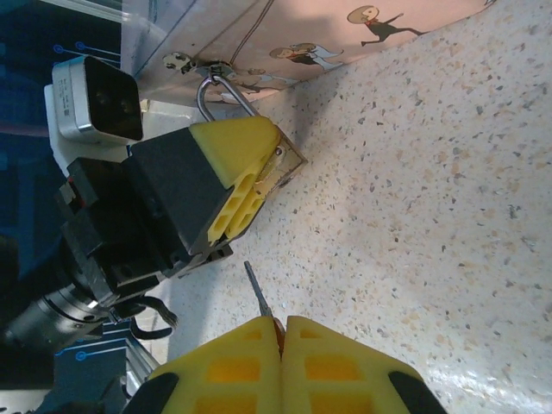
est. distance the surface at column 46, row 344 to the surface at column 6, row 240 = 7 cm
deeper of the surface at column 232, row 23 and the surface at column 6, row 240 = the surface at column 6, row 240
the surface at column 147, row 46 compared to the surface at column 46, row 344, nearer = the surface at column 147, row 46
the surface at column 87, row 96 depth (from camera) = 17 cm
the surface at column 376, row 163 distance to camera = 16 cm
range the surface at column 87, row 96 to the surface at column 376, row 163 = 15 cm
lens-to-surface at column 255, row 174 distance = 16 cm
